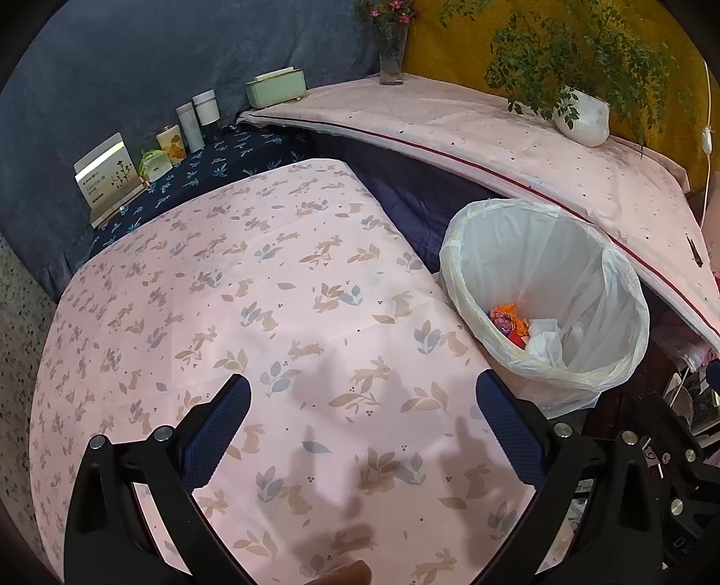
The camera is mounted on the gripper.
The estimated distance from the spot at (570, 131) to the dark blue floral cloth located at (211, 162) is 0.970 metres.
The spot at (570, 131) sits 0.443 metres from the camera.
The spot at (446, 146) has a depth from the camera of 0.381 metres.
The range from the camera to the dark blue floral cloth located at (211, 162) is 0.656 metres.
